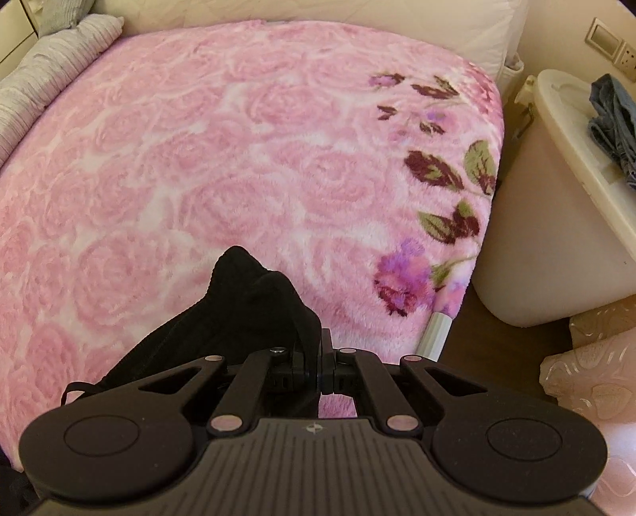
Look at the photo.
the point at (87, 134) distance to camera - 14.5 in
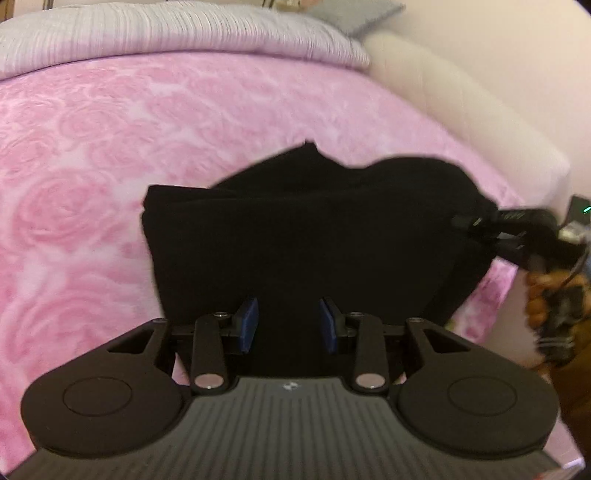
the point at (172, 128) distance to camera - 13.0 in
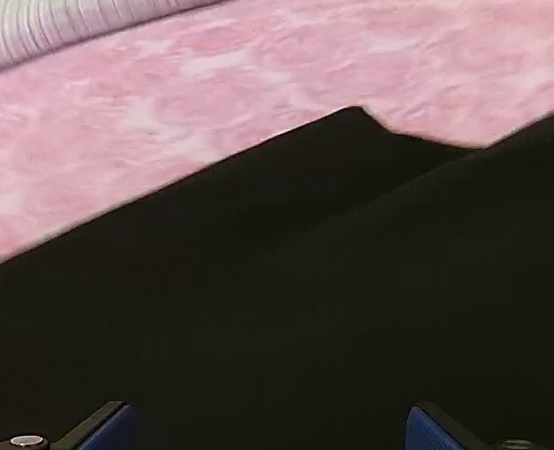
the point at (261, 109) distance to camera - 18.8 in
